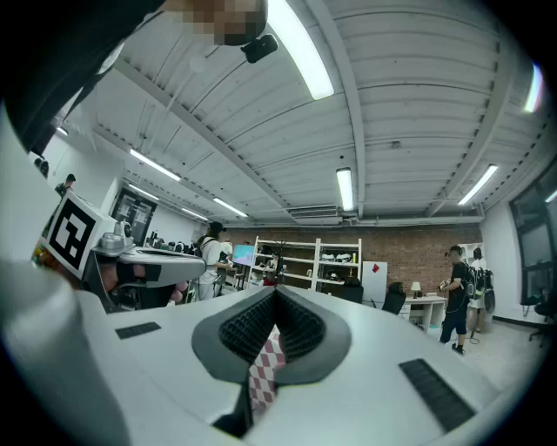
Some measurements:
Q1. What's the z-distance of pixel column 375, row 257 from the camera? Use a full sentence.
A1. Seen from the camera, pixel column 375, row 257 lies at a depth of 2.89 m.

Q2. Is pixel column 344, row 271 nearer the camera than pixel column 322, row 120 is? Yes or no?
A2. no

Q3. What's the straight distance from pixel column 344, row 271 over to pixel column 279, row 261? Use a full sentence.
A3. The segment joining pixel column 344, row 271 and pixel column 279, row 261 has a length of 1.92 m.

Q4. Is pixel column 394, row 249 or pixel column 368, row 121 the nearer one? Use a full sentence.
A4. Of the two, pixel column 394, row 249 and pixel column 368, row 121, the one nearest the camera is pixel column 368, row 121.

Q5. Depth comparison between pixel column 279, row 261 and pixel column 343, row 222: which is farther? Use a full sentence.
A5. When pixel column 279, row 261 and pixel column 343, row 222 are compared by camera distance, the farther is pixel column 343, row 222.

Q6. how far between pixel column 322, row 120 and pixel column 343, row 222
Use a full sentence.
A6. As the crow flies, pixel column 322, row 120 to pixel column 343, row 222 is 2.84 m.

